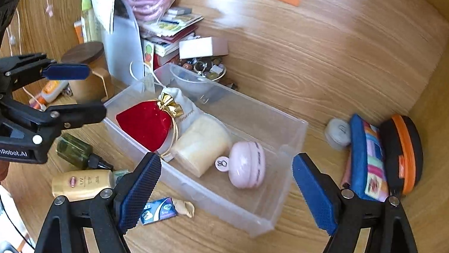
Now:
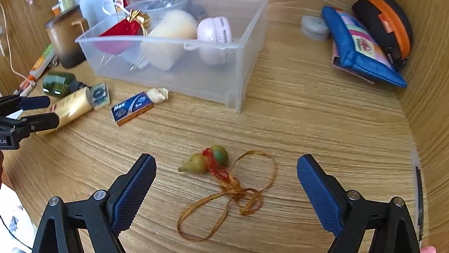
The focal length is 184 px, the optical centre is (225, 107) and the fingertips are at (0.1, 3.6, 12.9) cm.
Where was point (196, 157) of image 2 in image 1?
out of view
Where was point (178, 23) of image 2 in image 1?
[215, 140]
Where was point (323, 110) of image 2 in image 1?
[319, 239]
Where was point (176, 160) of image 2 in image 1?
out of view
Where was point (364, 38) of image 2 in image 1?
[377, 176]
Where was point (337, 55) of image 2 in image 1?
[348, 183]
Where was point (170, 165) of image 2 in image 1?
out of view
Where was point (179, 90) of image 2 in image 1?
[204, 207]
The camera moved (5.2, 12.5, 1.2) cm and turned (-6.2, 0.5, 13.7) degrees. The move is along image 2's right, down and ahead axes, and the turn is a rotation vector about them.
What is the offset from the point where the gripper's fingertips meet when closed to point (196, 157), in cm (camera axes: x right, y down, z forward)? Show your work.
In image 1: out of view, so can't triangulate
Estimated depth ≈ 14.2 cm
Right of the camera ≈ -2.3 cm
Down from the camera ≈ 4.0 cm
From the fingertips = (right, down, depth) − fingertips = (-2.3, 4.0, 14.2) − (0.1, 3.6, 12.9) = (-2.4, 0.4, 1.3) cm
Would the fingertips close on that exact spot? maybe
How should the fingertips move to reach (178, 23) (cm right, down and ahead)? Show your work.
In image 1: (215, 140)
Lens distortion: too large to triangulate
Estimated depth ≈ 21.1 cm
Right of the camera ≈ -6.0 cm
Down from the camera ≈ -10.5 cm
From the fingertips = (right, down, depth) − fingertips = (-6.0, -10.5, 21.1) − (0.1, 3.6, 12.9) = (-6.1, -14.1, 8.2) cm
Would the fingertips close on that exact spot? no
